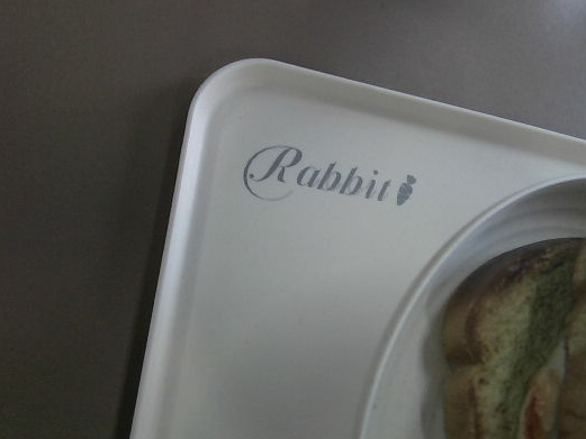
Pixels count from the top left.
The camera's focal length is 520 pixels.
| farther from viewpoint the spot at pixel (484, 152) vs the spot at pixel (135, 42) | the spot at pixel (484, 152) |
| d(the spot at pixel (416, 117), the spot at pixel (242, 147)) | 10.0 cm |
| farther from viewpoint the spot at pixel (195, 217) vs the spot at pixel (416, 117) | the spot at pixel (416, 117) |
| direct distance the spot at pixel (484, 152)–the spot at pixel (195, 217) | 16.7 cm |
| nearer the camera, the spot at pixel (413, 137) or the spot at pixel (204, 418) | the spot at pixel (204, 418) |
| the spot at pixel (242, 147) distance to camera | 26.0 cm |
